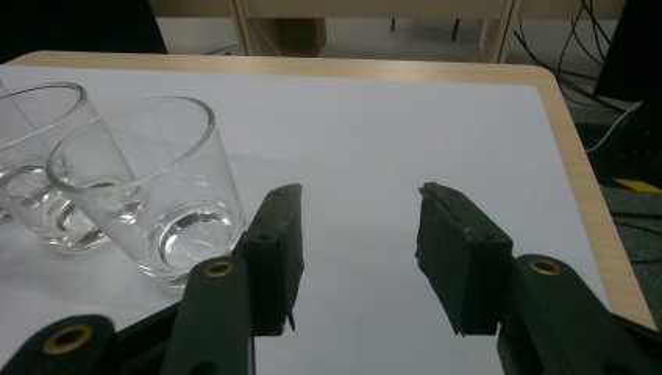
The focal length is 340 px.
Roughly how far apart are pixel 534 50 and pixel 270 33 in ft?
4.720

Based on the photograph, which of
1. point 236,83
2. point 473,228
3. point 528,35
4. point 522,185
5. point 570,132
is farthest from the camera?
point 528,35

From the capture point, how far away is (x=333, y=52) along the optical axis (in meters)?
2.048

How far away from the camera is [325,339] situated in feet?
0.545

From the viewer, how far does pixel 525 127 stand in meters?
0.275

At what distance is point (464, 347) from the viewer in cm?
15.8

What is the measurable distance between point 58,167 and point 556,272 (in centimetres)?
18.4

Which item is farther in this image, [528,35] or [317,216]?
[528,35]

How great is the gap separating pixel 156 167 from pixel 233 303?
0.551 feet

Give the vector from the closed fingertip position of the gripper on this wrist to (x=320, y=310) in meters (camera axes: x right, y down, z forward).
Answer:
(-0.014, 0.057, 0.065)

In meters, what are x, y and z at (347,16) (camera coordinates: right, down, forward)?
(0.074, -0.770, 1.516)

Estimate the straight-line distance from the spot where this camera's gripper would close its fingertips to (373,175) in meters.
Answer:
0.138

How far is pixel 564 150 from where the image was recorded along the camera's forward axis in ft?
0.910

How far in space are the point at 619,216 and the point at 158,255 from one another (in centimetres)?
125.7

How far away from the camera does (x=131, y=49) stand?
55.13 inches

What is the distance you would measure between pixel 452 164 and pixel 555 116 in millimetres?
145

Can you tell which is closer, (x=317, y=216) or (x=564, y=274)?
(x=564, y=274)

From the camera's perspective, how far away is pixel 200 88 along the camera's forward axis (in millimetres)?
375

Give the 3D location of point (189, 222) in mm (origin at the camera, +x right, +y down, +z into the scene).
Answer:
(-66, 16, 158)

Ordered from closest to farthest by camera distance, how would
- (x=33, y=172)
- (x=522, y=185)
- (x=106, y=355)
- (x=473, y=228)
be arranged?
(x=106, y=355) < (x=473, y=228) < (x=33, y=172) < (x=522, y=185)

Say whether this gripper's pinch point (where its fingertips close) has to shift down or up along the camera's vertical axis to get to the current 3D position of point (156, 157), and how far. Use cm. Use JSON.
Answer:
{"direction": "up", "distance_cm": 2.5}

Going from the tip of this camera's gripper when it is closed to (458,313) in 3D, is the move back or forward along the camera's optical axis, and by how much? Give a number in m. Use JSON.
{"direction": "back", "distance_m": 0.036}

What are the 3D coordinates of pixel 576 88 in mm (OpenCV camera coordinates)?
(1100, -447, 1505)

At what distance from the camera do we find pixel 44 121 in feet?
0.707

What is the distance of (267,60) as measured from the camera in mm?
466

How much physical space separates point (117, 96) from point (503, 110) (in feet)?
1.318
